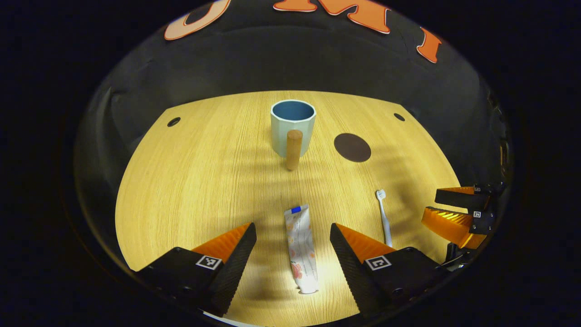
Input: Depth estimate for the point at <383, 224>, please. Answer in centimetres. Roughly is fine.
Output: The camera is 21 cm from the point at <383, 224>.
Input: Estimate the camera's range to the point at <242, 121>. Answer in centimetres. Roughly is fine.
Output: Around 36 cm.
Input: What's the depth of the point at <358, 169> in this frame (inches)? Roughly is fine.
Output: 11 in or so.
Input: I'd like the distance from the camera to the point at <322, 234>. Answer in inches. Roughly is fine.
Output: Estimated at 8 in.
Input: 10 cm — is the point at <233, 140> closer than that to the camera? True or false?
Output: false
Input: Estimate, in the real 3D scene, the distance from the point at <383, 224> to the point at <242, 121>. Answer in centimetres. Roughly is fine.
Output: 43 cm or so.
